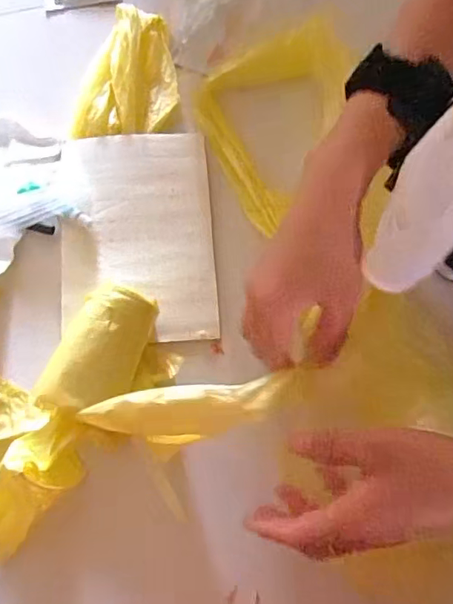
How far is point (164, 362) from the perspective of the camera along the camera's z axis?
0.39 meters

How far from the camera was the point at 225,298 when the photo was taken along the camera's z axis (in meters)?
0.42

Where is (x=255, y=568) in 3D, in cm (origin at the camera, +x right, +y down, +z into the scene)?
(1.9, 19.6, 38.3)

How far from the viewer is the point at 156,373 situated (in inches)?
15.27

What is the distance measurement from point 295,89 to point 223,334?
26.6 centimetres

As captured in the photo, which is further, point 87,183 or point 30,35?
point 30,35

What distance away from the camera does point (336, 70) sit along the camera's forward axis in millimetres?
501

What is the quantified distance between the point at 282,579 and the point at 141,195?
319 millimetres

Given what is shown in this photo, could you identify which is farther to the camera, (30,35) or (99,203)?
(30,35)

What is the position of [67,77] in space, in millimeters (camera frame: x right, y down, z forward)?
(-177, -249, 534)

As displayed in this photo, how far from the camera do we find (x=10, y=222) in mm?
409

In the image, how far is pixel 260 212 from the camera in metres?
0.43

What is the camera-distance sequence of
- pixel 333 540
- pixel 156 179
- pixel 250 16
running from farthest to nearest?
pixel 250 16
pixel 156 179
pixel 333 540

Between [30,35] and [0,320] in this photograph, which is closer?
[0,320]

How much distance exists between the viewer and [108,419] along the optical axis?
0.35 meters

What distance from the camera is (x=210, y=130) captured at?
0.45 m

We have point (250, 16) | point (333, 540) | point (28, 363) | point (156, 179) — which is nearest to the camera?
point (333, 540)

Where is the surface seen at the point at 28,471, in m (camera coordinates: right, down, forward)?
(-0.133, 0.113, 0.328)

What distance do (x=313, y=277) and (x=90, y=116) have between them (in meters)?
0.27

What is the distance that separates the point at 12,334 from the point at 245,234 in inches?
8.29

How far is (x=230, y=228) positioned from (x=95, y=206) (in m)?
0.12

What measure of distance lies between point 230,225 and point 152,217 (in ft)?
0.22

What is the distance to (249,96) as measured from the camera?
1.627ft
